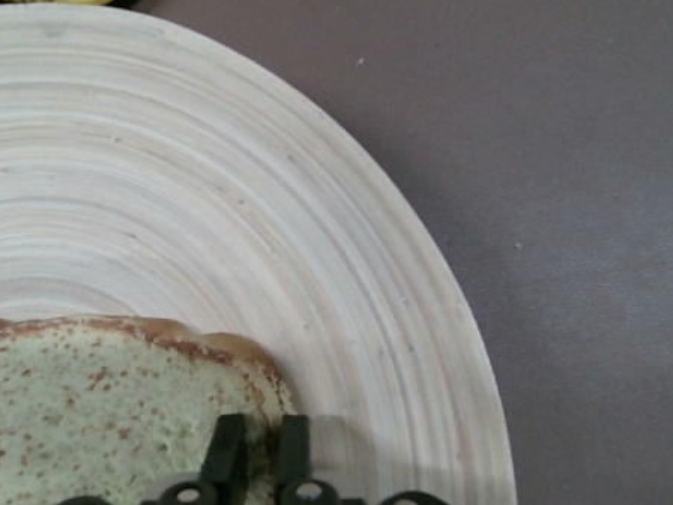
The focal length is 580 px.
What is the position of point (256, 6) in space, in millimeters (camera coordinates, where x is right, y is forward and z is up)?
(-30, 214, 92)

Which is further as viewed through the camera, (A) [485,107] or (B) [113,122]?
(A) [485,107]

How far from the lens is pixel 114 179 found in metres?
0.183

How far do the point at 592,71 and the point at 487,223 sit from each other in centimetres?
6.4

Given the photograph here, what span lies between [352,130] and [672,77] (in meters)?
0.108

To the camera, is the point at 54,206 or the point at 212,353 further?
the point at 54,206

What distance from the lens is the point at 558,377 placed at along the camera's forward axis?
0.614ft

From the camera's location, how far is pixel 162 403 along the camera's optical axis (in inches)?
6.35

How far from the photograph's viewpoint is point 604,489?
0.182m

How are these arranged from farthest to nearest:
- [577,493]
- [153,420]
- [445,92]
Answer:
[445,92] → [577,493] → [153,420]

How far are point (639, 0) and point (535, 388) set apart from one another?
0.448ft

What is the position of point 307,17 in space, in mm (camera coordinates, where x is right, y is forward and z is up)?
(-11, 212, 87)

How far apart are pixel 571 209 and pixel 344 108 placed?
0.083 m

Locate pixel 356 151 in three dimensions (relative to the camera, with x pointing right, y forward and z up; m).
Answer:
(0.005, 0.156, 0.027)

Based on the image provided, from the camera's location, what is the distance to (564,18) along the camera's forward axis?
203 mm

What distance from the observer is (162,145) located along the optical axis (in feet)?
0.583

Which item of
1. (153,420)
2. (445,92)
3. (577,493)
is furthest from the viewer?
(445,92)

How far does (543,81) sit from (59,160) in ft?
0.540

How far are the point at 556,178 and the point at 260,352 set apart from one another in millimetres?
112

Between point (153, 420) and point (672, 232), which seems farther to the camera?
point (672, 232)

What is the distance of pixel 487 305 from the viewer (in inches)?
7.57

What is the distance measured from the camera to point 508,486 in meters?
0.150

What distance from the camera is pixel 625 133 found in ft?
0.643
